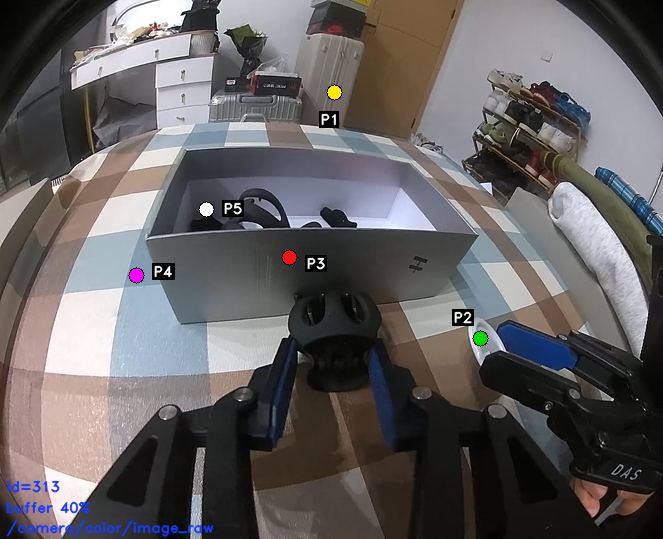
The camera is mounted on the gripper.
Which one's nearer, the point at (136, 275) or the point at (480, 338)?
Pretty sure it's the point at (480, 338).

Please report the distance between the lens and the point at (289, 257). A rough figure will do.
Estimated at 4 inches.

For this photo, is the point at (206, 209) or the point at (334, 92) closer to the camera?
the point at (206, 209)

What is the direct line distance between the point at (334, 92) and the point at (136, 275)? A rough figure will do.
Around 60 inches.

